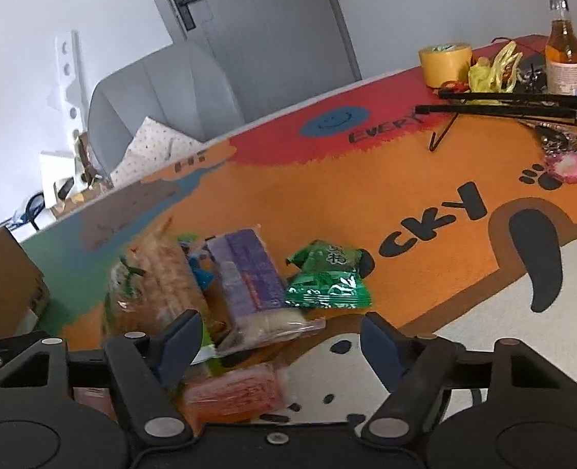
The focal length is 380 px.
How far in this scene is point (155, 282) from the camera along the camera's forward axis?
258 mm

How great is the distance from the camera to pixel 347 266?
0.232 m

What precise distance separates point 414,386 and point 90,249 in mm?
465

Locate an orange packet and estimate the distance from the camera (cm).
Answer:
(236, 391), 19.5 cm

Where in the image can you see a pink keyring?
(565, 164)

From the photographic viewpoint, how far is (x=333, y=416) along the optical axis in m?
0.185

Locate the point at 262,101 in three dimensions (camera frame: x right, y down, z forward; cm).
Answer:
(-13.9, -71.8, 198.4)

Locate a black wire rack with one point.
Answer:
(512, 100)

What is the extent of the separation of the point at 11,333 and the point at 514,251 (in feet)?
1.416

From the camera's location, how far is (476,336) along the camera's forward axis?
0.628ft

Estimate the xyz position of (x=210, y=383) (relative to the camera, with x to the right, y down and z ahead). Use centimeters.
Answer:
(-4.3, 8.3, 20.0)

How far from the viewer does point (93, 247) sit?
0.447m

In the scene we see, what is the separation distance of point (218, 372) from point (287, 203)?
0.196 meters

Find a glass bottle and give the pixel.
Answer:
[563,41]

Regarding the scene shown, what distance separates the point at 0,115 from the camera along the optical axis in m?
1.627

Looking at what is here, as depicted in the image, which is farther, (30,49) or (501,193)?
(30,49)

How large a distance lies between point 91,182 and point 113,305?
1.718 metres

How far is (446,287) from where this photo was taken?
0.741 ft

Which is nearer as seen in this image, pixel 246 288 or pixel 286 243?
pixel 246 288

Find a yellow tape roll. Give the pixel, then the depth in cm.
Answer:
(444, 61), 45.0 cm

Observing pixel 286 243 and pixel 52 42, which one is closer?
pixel 286 243

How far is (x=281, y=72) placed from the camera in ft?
6.309

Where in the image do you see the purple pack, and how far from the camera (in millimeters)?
(251, 276), 253 millimeters
